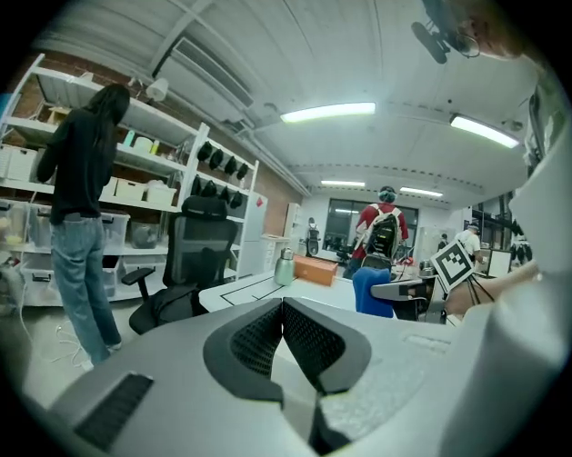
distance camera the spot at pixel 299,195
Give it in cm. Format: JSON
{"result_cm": 536.2}
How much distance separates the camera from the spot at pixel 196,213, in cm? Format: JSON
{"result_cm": 90.6}
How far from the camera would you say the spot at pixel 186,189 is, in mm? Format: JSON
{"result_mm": 1220}
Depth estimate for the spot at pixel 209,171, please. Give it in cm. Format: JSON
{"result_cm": 199.7}
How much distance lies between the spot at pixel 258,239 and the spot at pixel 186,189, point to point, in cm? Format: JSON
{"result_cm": 151.5}
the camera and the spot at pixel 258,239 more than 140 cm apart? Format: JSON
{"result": true}
